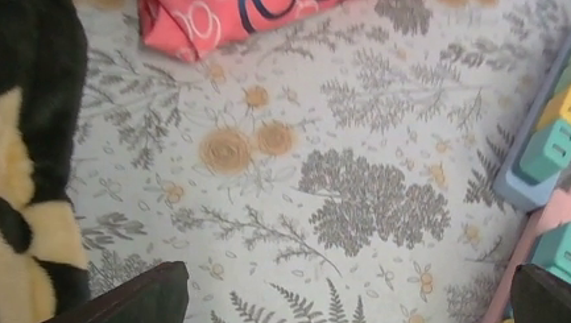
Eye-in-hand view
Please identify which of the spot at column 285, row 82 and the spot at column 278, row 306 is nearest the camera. Checking the spot at column 285, row 82 against the spot at column 278, row 306, the one with less depth is the spot at column 278, row 306.
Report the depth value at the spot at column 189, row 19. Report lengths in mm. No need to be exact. From the viewpoint of this photo, the spot at column 189, row 19 is 440 millimetres away.
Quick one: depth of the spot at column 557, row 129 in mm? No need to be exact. The spot at column 557, row 129 sits 431 millimetres from the camera.
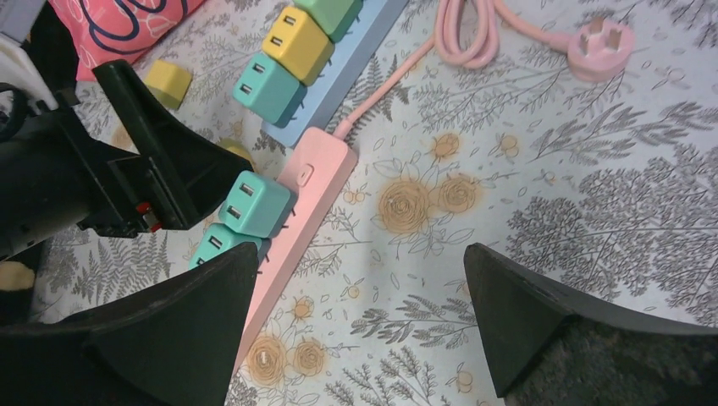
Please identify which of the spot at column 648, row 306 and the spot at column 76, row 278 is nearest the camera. Checking the spot at column 648, row 306 against the spot at column 76, row 278, the one with less depth is the spot at column 648, row 306.
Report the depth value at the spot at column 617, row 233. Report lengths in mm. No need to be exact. From the viewpoint of this photo, the spot at column 617, row 233 is 226 millimetres away.
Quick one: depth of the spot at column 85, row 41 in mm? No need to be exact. The spot at column 85, row 41 sits 412 millimetres from the camera.
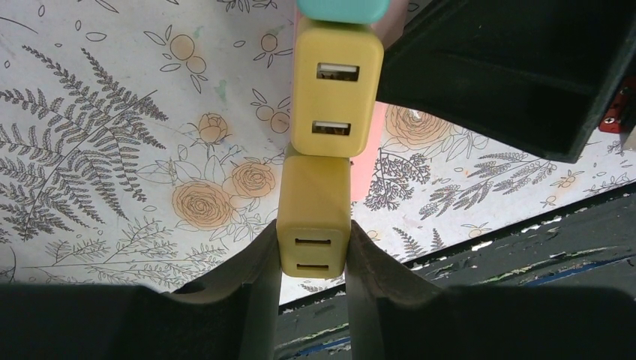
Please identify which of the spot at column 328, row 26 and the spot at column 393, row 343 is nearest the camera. Checking the spot at column 328, row 26 against the spot at column 393, row 343, the one with less depth is the spot at column 393, row 343.
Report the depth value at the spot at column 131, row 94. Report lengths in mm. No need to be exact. From the viewpoint of this photo, the spot at column 131, row 94 is 171 millimetres away.
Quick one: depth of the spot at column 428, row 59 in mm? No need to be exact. The spot at column 428, row 59 sits 113 millimetres from the camera.
